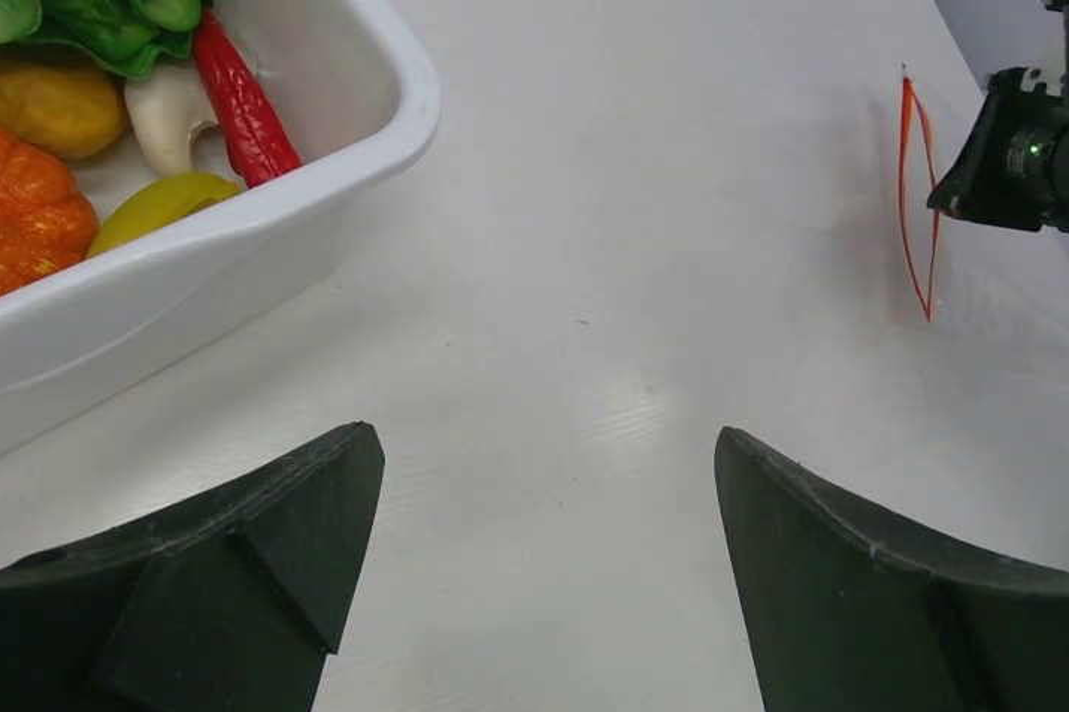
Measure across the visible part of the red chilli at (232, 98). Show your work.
Actual size ≈ 2.6 cm
Edges: (213, 109), (259, 84)
Size in the image = √((259 - 213)² + (109 - 84)²) = 52 px
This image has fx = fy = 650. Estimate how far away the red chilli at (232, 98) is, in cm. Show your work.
Depth = focal length × actual size / size in the image = 650 × 2.6 / 52 = 32.5 cm
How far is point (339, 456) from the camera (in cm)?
12.3
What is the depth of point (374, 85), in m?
0.272
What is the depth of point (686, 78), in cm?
54.4
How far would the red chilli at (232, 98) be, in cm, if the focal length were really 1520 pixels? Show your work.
Depth = focal length × actual size / size in the image = 1520 × 2.6 / 52 = 76.0 cm
